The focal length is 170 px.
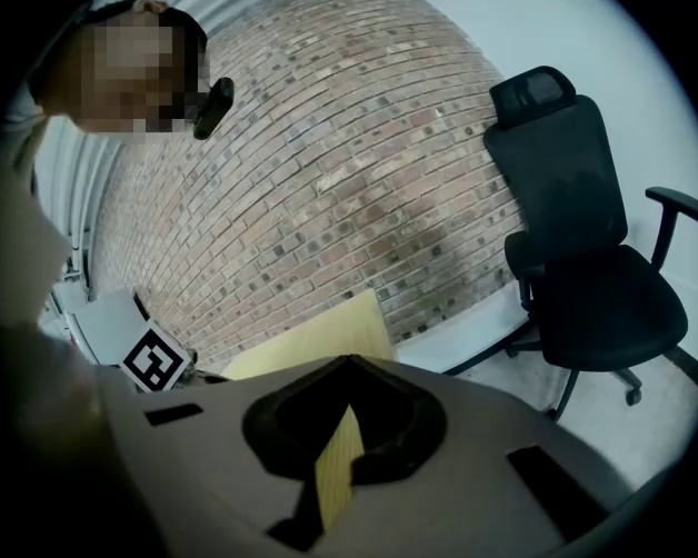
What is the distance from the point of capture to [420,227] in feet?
1.863

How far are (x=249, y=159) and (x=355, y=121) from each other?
0.423 meters

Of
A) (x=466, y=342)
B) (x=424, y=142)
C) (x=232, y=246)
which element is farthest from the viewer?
(x=466, y=342)

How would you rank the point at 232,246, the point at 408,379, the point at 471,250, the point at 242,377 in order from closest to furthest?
the point at 408,379 < the point at 242,377 < the point at 471,250 < the point at 232,246

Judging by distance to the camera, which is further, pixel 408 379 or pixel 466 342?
pixel 466 342

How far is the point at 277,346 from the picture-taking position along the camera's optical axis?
1.480ft

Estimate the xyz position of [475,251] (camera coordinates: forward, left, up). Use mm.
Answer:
(582, -513, 106)

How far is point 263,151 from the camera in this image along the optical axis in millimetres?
496

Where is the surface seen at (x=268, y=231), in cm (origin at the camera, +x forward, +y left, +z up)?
(60.1, 31.4, 18.3)

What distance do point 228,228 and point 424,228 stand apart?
0.787 meters

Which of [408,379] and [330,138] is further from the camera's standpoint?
[330,138]

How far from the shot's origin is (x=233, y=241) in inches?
24.38

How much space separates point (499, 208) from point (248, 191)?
1.012 meters

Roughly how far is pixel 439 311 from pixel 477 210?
17.57 inches

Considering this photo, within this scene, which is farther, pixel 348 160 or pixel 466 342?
pixel 466 342

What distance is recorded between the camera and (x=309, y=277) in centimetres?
65.5

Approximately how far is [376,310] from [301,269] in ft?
1.319

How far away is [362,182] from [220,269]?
2.360 ft

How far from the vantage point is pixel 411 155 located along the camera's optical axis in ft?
1.589

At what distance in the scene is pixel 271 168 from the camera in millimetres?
519

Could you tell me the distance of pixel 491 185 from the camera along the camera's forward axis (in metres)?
0.487

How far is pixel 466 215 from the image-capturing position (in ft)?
1.764

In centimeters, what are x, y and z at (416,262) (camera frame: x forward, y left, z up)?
(61.3, -25.7, 6.1)
